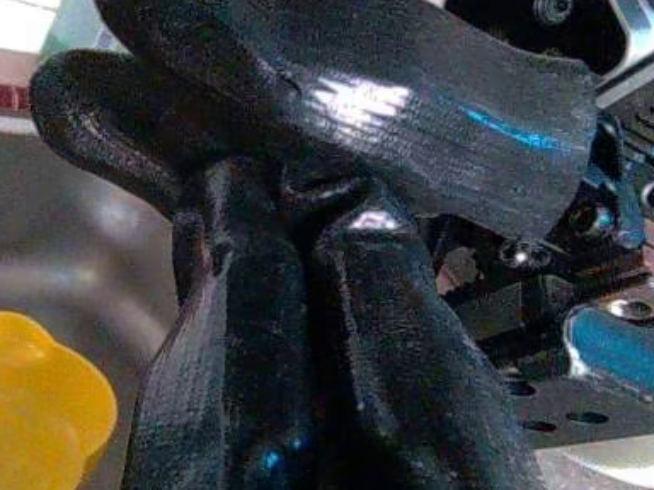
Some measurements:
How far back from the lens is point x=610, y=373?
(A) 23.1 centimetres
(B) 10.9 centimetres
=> B
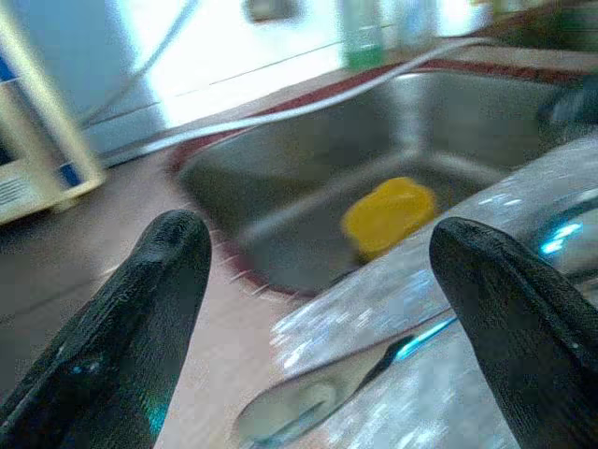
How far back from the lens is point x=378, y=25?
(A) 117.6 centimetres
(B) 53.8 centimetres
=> B
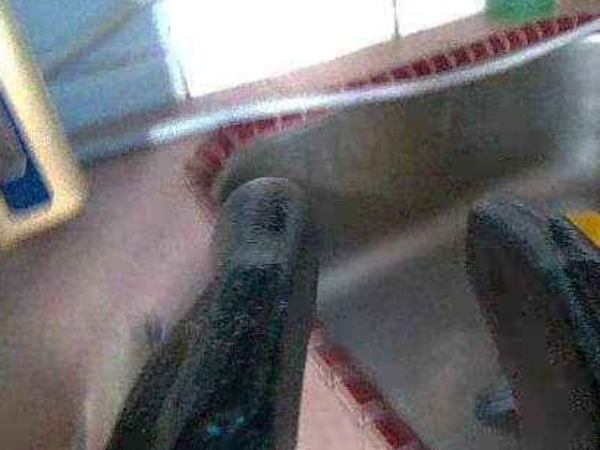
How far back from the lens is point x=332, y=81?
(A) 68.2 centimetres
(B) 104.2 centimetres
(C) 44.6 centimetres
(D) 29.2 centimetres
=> C
